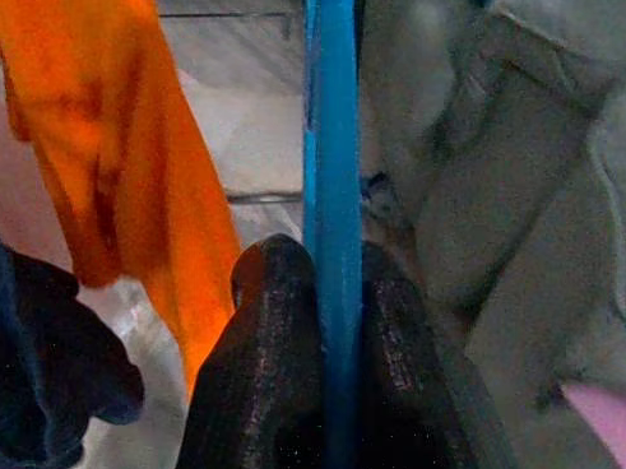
What's the z-distance of the spot at pixel (574, 213) from the camera? [centimetres] Reply in plain English. The spot at pixel (574, 213) sits about 45.2 cm away.
What's the z-distance of the spot at pixel (606, 439) from the camera? [centimetres] Reply in plain English. The spot at pixel (606, 439) sits about 36.1 cm away.
What's the z-distance of the spot at pixel (52, 423) from the camera? [centimetres] Reply in plain English. The spot at pixel (52, 423) sits about 24.0 cm away.
